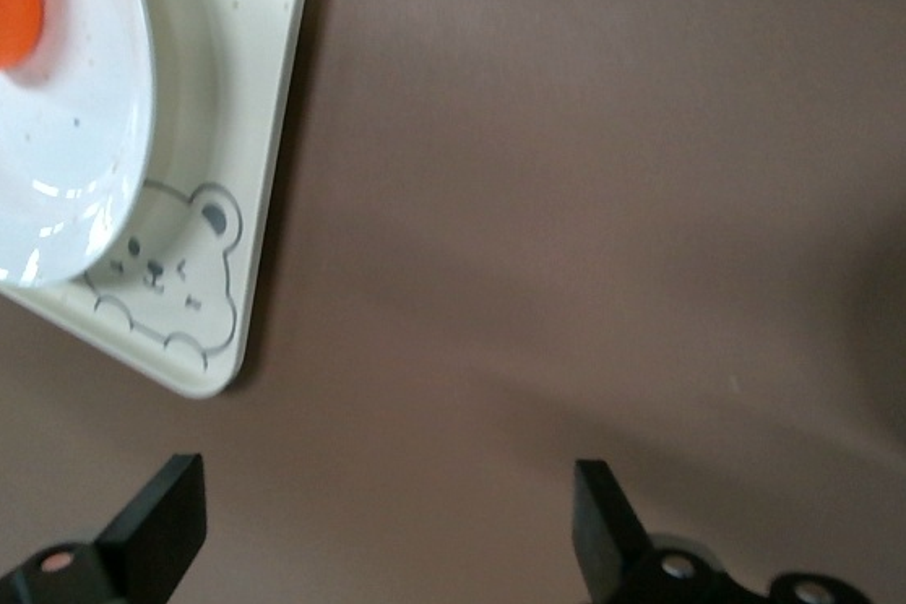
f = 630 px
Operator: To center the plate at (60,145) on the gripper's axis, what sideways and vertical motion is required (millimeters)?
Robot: 199 mm to the left, 93 mm up
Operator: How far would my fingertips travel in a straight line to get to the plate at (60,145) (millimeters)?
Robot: 299 mm
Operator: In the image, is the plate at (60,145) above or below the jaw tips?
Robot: above
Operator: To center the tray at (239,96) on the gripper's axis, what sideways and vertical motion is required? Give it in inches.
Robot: 3.2 in to the left, 4.5 in up
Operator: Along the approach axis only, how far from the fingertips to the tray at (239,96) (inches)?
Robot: 5.8 in
